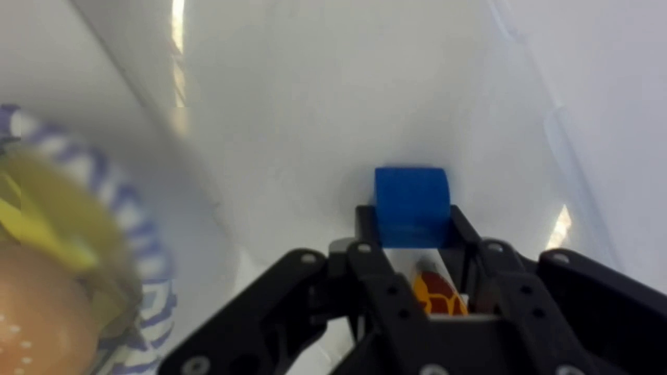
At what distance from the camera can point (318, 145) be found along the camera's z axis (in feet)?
0.543

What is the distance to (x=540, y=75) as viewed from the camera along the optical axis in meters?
0.152

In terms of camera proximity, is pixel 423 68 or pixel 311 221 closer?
pixel 423 68

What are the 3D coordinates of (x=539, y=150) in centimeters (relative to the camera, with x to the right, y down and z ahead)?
(8.5, -1.6, 16.1)

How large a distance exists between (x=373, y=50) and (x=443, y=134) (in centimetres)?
4.5

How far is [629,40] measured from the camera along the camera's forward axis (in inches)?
5.74

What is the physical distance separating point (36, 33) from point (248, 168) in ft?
0.330

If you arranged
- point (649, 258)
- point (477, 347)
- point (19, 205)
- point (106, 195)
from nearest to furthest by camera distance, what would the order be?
point (477, 347), point (106, 195), point (19, 205), point (649, 258)

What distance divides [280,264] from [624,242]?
15.7 cm

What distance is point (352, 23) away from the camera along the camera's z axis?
14.9 cm

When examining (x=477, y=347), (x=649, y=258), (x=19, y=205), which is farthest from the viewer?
(x=649, y=258)

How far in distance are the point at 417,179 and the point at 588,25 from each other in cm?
8.6

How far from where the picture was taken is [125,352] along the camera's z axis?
166mm

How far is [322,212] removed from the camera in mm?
176

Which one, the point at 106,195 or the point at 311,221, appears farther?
the point at 311,221

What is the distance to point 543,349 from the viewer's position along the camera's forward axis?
7.6cm

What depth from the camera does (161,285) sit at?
0.505 feet

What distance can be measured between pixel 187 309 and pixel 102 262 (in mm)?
50

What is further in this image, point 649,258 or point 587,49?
point 649,258

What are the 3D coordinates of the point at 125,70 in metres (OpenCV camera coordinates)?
(-0.088, -0.050, 0.159)

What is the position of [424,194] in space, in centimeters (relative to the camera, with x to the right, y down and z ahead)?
(3.6, 0.2, 15.7)

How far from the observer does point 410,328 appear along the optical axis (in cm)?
8.3

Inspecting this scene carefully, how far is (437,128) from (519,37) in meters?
0.045
